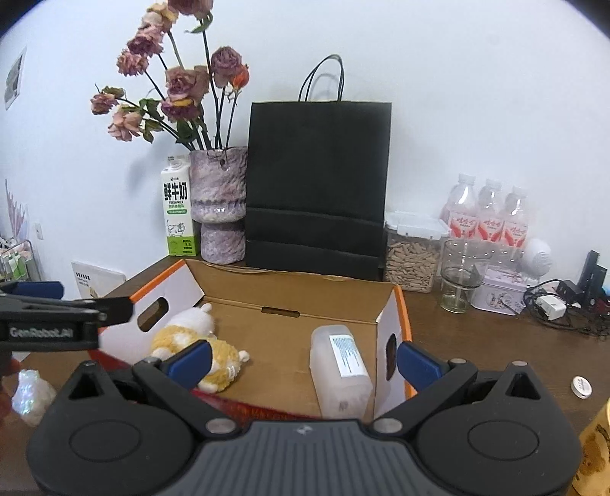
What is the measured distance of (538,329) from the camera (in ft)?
1.254

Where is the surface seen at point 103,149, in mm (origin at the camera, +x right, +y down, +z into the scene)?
(-663, -415, 692)

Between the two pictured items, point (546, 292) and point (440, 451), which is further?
point (546, 292)

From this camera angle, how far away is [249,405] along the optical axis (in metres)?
0.194

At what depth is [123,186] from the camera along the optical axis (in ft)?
2.382

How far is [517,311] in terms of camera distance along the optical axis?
421mm

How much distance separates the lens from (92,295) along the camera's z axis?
100.3 centimetres

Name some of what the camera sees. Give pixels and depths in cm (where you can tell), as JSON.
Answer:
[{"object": "small round cap", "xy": [581, 385]}, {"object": "open cardboard box", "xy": [289, 290], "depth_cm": 41.5}, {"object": "translucent white bottle", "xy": [339, 370], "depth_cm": 24.0}, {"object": "seed jar", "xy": [411, 256], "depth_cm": 47.7}, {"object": "glass", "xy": [459, 281]}]

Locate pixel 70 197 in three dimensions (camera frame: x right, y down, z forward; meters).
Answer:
(-0.956, -0.319, 0.826)

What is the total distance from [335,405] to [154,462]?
8.26 inches

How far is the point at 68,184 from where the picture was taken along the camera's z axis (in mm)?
801

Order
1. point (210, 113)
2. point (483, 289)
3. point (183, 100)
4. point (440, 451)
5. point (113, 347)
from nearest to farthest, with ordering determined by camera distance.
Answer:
point (440, 451)
point (113, 347)
point (183, 100)
point (483, 289)
point (210, 113)

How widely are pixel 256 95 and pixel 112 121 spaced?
0.312 meters

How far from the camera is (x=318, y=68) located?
0.472 m

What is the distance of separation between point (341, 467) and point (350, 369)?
0.665 ft

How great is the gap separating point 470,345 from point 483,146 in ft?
1.285

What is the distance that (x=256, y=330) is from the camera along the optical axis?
0.391 metres

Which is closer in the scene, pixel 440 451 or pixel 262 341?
pixel 440 451
